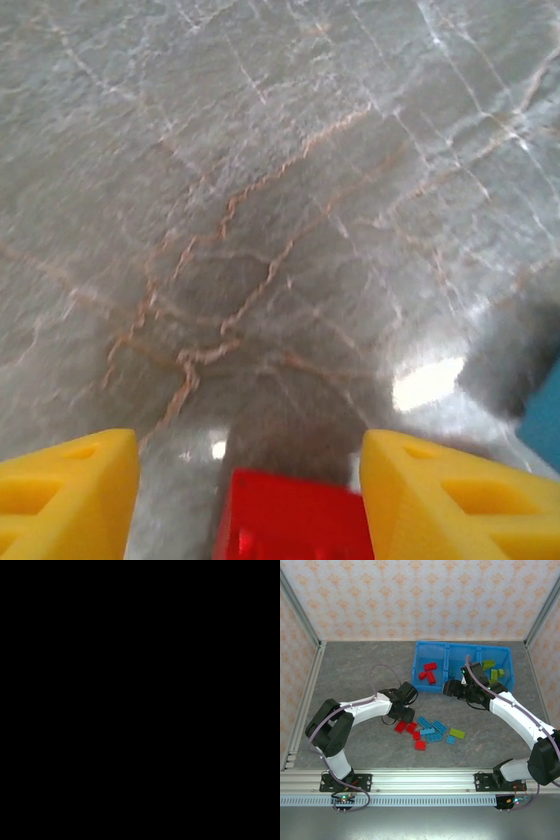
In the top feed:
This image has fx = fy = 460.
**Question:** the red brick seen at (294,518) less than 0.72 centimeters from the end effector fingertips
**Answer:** no

